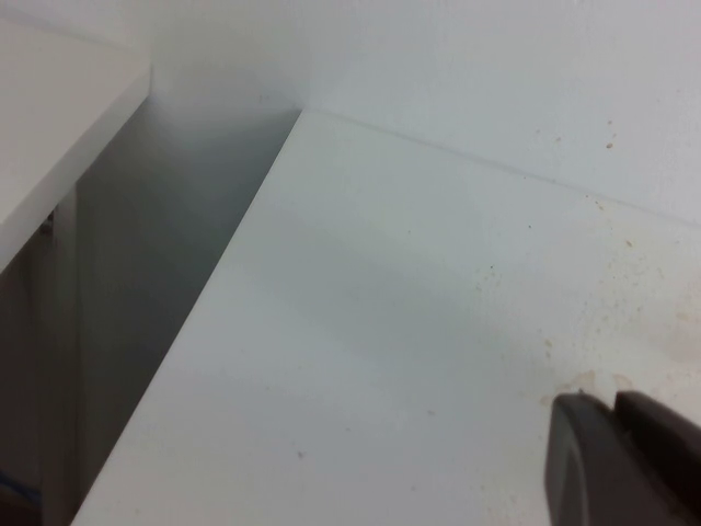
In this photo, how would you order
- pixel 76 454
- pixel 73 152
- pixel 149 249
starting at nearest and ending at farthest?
1. pixel 73 152
2. pixel 149 249
3. pixel 76 454

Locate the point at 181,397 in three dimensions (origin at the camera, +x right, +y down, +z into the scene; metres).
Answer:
(-0.093, 0.069, 0.361)

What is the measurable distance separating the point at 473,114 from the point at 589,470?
53.8 cm

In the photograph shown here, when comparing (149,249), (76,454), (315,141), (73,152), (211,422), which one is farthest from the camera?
(76,454)

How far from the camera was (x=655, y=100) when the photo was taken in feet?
1.849

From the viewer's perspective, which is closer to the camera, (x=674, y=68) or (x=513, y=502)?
(x=513, y=502)

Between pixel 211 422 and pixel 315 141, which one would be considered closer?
pixel 211 422

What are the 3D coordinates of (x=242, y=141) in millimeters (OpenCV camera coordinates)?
(-109, -126, 657)

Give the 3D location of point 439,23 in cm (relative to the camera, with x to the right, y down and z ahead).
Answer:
(7.1, -20.1, 54.8)

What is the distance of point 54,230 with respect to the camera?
65.7 centimetres

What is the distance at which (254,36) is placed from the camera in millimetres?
580

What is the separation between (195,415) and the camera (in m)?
0.356

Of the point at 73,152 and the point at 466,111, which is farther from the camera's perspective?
the point at 466,111

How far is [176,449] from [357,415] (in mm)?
100

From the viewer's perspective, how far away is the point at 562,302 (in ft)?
1.633

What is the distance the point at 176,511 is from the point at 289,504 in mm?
54

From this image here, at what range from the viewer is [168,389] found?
364 mm

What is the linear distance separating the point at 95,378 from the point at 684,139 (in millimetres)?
771

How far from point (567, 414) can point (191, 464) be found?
26.7 cm

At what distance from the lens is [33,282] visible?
725 millimetres

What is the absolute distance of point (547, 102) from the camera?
1.904 feet

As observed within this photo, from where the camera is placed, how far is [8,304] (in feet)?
2.524

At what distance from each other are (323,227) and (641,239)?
29.3cm
